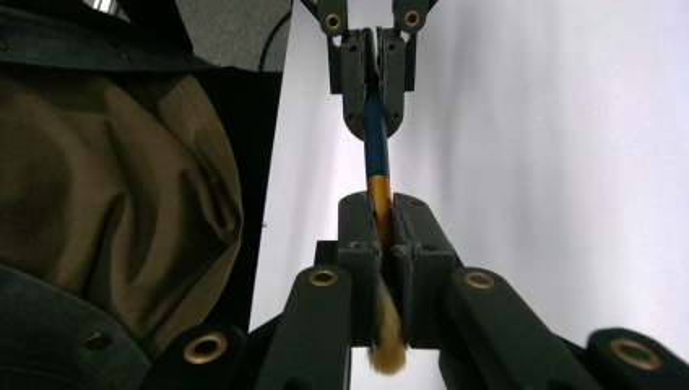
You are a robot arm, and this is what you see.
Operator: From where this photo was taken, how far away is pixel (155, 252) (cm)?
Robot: It's roughly 30.7 cm from the lens.
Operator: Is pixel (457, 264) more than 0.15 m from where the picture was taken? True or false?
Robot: False
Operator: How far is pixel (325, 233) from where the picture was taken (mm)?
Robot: The depth is 233 mm.
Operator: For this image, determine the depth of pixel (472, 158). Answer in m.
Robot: 0.238 m or so.
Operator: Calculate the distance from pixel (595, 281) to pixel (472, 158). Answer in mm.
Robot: Just about 104 mm.
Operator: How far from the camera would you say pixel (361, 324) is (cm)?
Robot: Approximately 7.7 cm.
